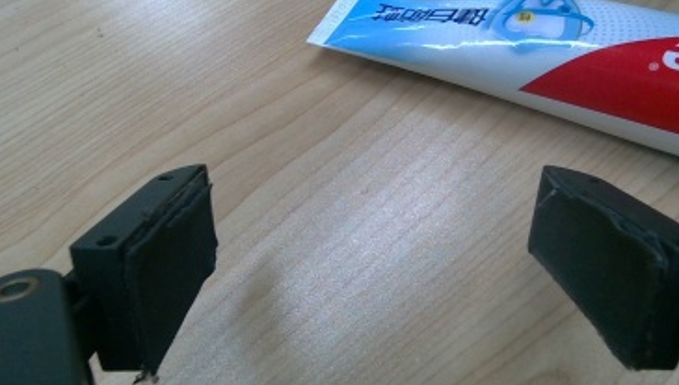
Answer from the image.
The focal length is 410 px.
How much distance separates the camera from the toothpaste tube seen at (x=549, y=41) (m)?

About 0.121 m from the camera.

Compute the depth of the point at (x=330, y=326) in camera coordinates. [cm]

About 11.6 cm.

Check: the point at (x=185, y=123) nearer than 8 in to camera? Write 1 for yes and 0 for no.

1

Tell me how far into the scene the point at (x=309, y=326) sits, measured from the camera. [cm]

The camera is 11.7 cm from the point at (x=309, y=326).

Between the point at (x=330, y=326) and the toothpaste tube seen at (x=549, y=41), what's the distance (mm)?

It's about 108 mm.

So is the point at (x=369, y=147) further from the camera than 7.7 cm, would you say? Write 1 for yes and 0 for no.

1

